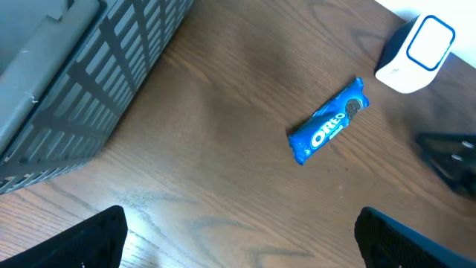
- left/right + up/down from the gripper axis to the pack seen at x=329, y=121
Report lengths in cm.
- 15.3 cm to the right and 8.9 cm down.
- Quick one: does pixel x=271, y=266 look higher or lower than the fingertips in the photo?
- Lower.
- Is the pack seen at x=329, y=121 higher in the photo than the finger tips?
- Yes.
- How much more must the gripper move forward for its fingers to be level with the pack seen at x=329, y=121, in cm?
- 30.8 cm.
